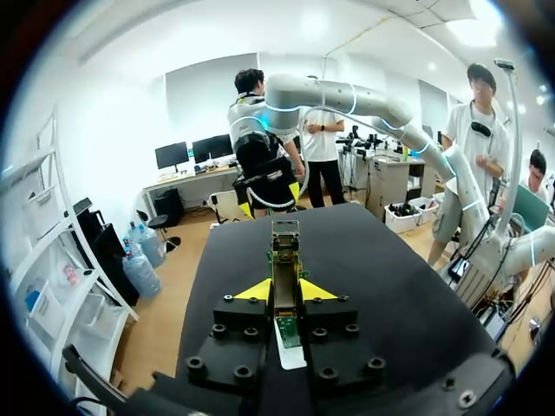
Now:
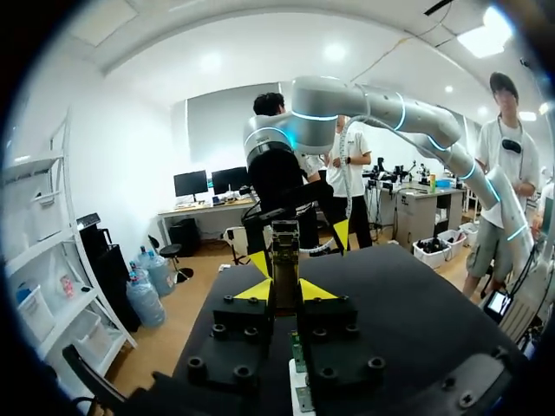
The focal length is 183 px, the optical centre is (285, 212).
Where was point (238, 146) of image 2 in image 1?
[216, 116]
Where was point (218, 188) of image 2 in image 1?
[198, 157]
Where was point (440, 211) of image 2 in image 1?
[412, 178]
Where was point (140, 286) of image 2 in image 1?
[135, 259]
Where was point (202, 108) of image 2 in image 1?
[181, 81]
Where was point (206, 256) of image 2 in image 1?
[191, 224]
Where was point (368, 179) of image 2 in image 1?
[343, 145]
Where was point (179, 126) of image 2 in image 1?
[158, 100]
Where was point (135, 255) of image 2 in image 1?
[126, 231]
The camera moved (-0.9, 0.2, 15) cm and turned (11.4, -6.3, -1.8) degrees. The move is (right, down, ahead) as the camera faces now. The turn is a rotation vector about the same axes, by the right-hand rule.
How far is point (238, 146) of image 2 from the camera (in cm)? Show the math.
Same point in image 1: (216, 116)
Lens distortion: too large to triangulate
Estimated depth ≈ 272.3 cm
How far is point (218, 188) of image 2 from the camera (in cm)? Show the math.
Same point in image 1: (198, 157)
Lens distortion: too large to triangulate
Estimated depth ≈ 253.1 cm
